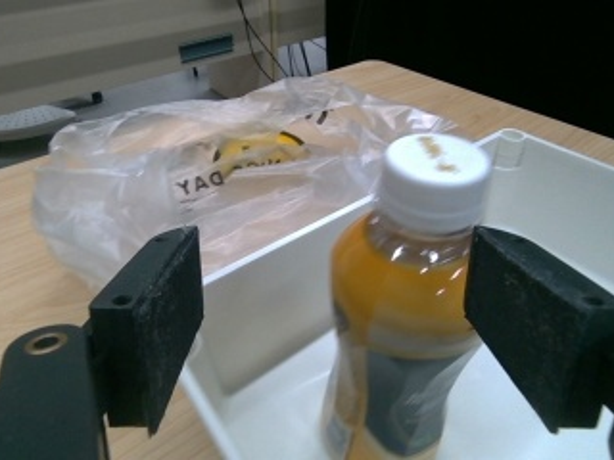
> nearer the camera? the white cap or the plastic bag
That's the white cap.
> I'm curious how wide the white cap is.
Close to 2.8cm.
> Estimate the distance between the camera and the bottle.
12.9cm or so.
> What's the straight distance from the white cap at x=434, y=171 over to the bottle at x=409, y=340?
Around 5.3cm, point to point.
